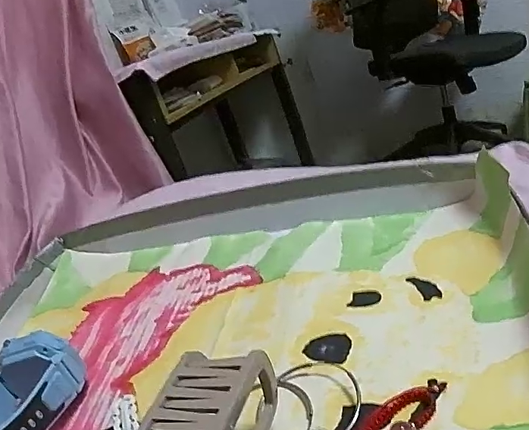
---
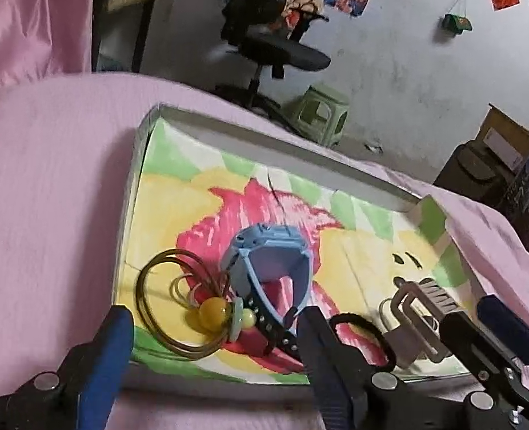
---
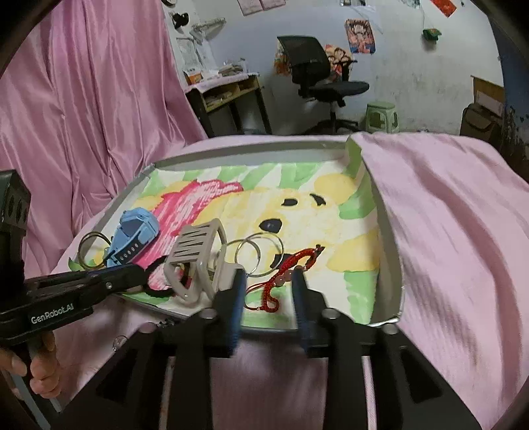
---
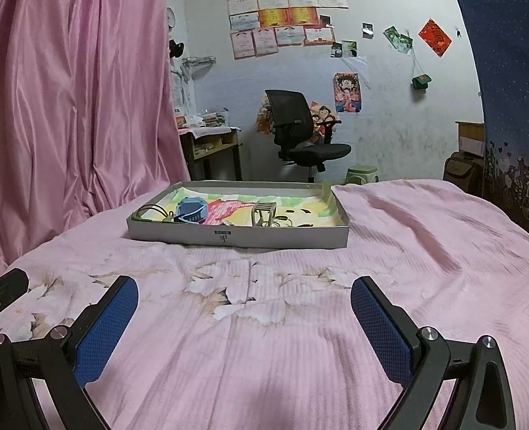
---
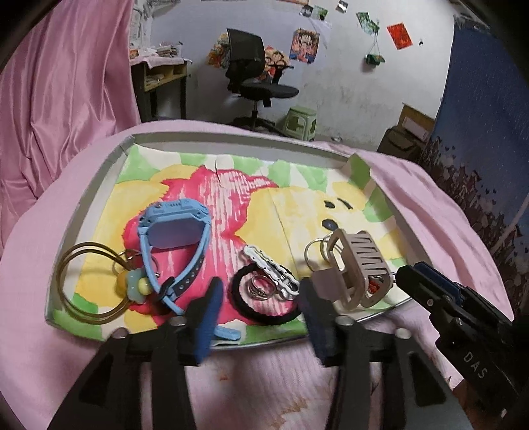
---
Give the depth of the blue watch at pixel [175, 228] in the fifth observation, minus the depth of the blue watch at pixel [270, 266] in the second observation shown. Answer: -0.08 metres
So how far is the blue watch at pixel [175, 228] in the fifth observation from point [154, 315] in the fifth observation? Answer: 0.06 metres
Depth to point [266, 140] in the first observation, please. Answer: 2.13 metres
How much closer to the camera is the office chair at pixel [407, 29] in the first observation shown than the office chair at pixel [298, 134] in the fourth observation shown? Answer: 0.31 metres
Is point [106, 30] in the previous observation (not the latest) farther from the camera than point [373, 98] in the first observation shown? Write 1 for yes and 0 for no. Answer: 0
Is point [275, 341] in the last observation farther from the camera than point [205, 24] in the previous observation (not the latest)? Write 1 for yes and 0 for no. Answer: 0
